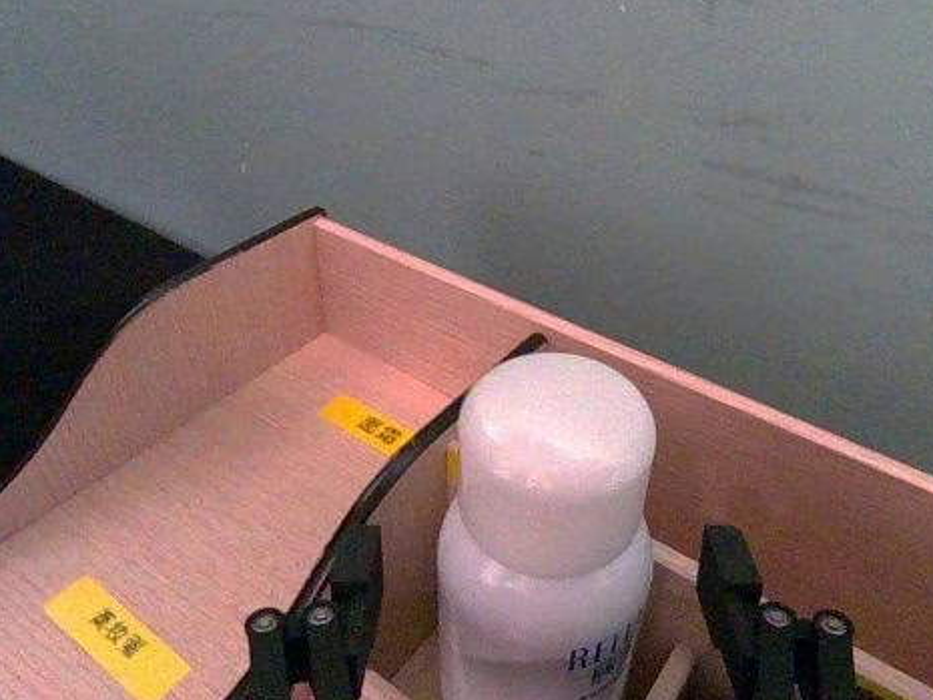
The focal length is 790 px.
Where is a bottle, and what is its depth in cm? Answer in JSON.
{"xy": [542, 540], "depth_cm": 13.7}
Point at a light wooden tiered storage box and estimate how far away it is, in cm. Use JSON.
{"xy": [191, 482], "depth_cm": 26.3}
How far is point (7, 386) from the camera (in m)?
0.429
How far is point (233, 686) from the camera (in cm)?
20.7
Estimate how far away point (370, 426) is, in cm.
28.9
